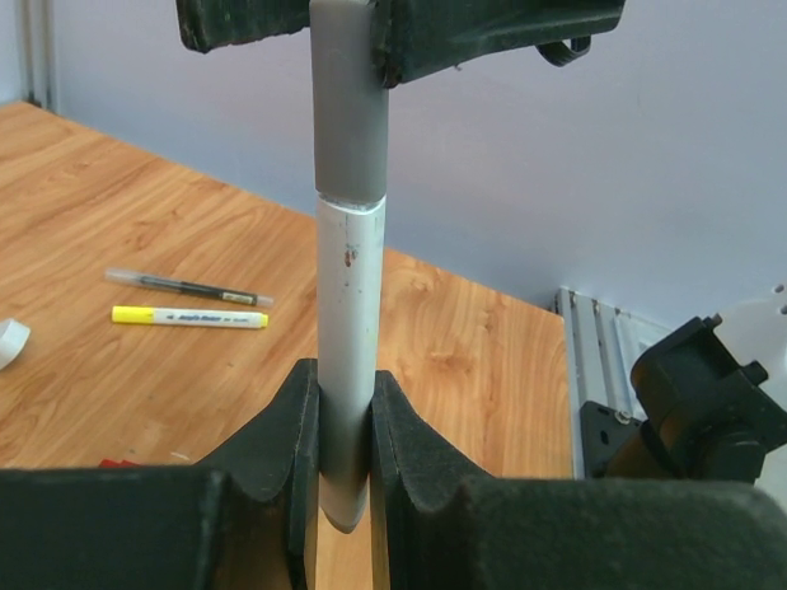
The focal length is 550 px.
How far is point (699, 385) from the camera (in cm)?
33.2
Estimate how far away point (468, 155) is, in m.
0.62
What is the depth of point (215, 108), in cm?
67.8
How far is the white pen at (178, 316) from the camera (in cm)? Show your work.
True size ≈ 12.1 cm
Edge pixels: (111, 314), (267, 320)
Size in pixels = √((267 − 111)² + (320 − 314)²) = 156 px
Depth = focal length × true size ÷ size in pixels = 550 × 12.1 ÷ 156 = 42.7 cm
